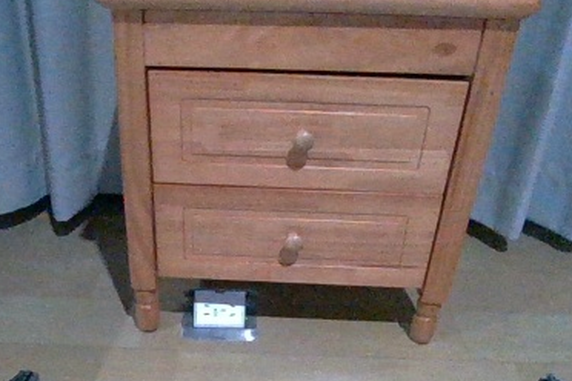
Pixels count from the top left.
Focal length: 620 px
Sanity check: how long is the drawer at (242, 129) really? 36.2 cm
Check whether the width of the drawer at (242, 129) is under 5.6 cm. nope
